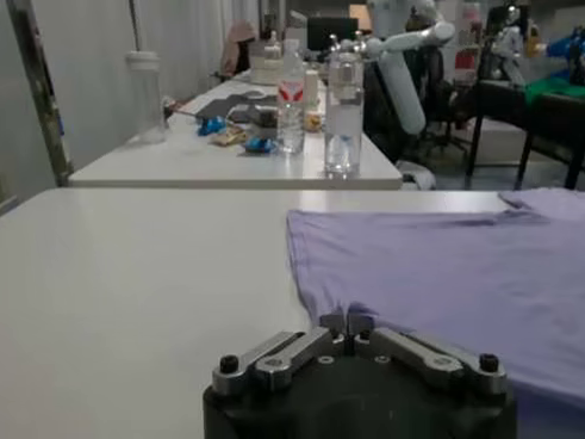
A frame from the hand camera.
depth from camera for point x=313, y=204
23.0 in

Check whether the distance from the camera to point x=493, y=177 exceeds 200 in.
no

what is distance of point x=194, y=284 to the camera
15.7 in

Between point x=530, y=395 and point x=194, y=284, what's the distance?
11.9 in

From the camera's point of view, is point x=397, y=65 more than 40 in away?
yes

Please tell me the depth of point x=157, y=334 as seen from the camera.
13.1 in

What distance is point x=530, y=395 from the camera at?
9.8 in

